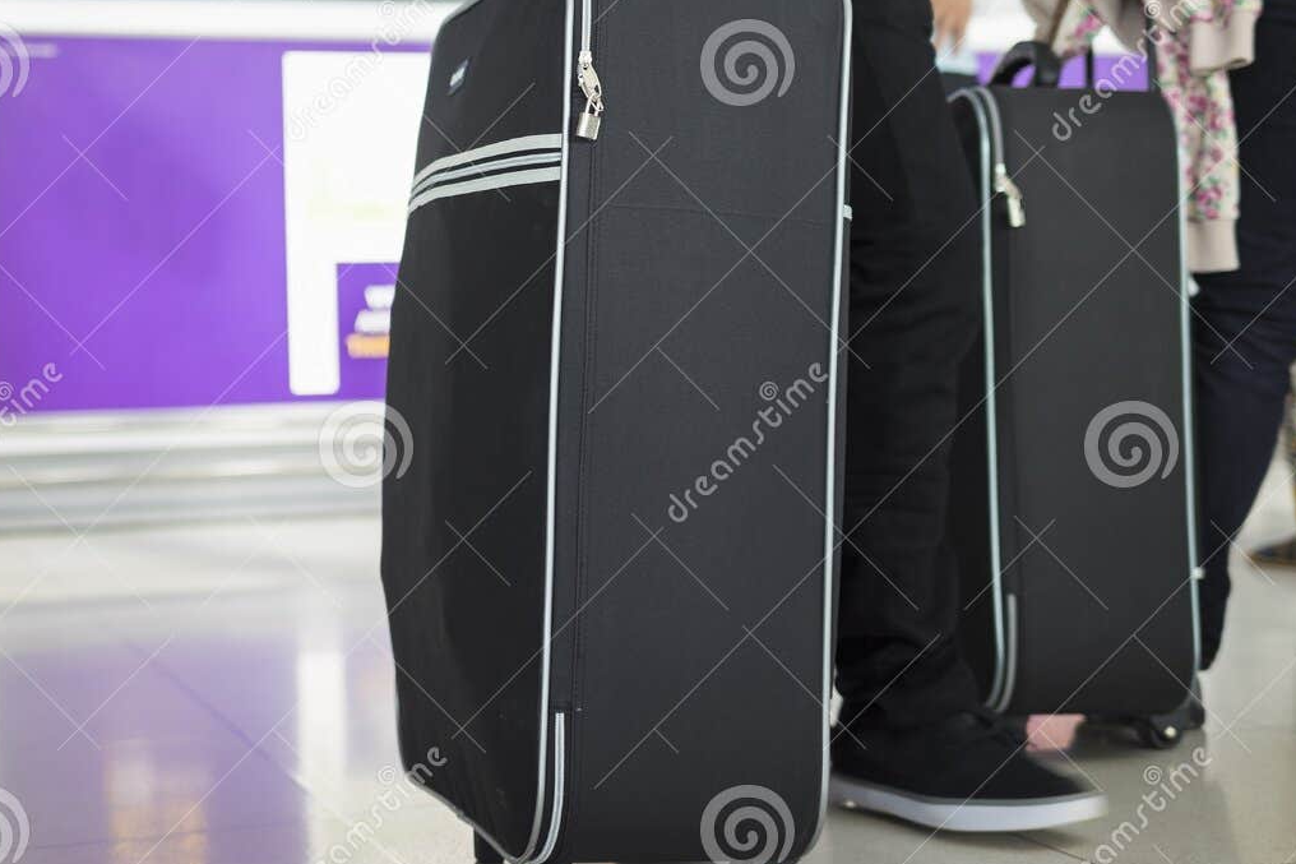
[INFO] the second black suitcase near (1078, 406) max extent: 0.63 m
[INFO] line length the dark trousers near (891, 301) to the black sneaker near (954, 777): 0.41 m
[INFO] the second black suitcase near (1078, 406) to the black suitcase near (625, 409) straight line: 0.70 m
